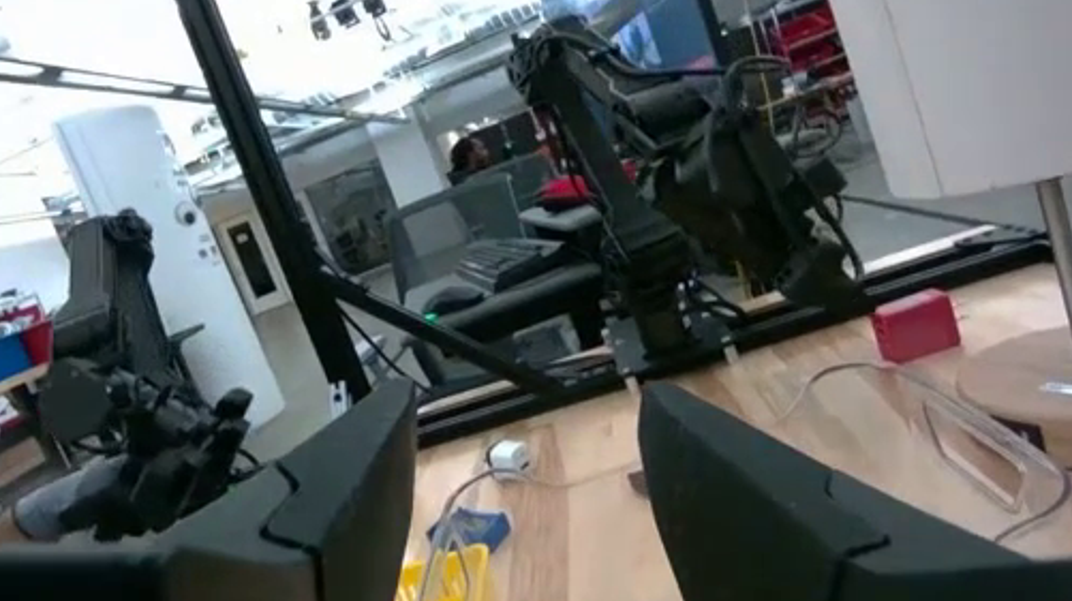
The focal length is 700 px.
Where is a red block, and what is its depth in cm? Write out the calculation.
Position in the image: (914, 321)
Edges: (906, 298), (924, 353)
Apparent size = sqrt((924 - 906)^2 + (353 - 298)^2) = 58 px
True size: about 5.0 cm
Distance from the camera = focal length * true size / apparent size = 700 * 5.0 / 58 = 60.3 cm
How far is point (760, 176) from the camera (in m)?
0.527
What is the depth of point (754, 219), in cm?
55.3
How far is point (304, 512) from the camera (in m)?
0.064
